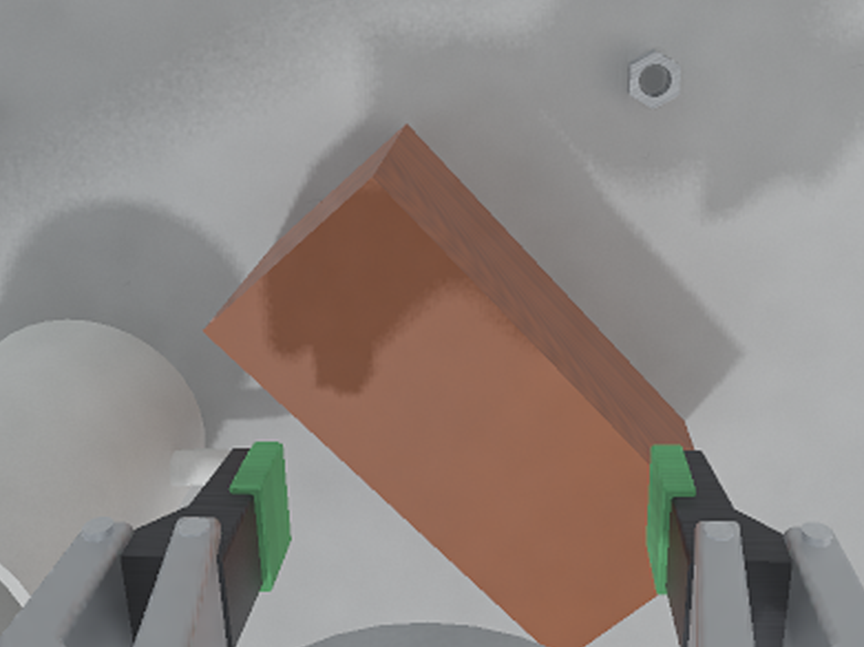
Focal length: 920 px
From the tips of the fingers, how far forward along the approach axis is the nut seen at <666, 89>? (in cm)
9.1 centimetres
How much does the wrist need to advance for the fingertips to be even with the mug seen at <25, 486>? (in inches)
0.9 inches
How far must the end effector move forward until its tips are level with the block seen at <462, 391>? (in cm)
3.5 centimetres
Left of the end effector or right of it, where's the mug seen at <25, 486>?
Left
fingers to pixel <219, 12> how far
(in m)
0.144 metres
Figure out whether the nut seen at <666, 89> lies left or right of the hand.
Right
